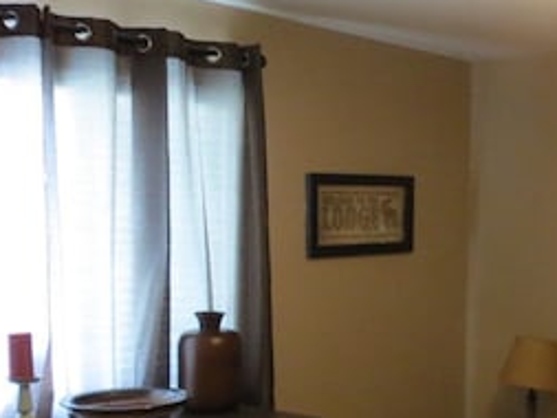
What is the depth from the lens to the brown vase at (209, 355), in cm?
335.7
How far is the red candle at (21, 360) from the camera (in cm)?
276.2
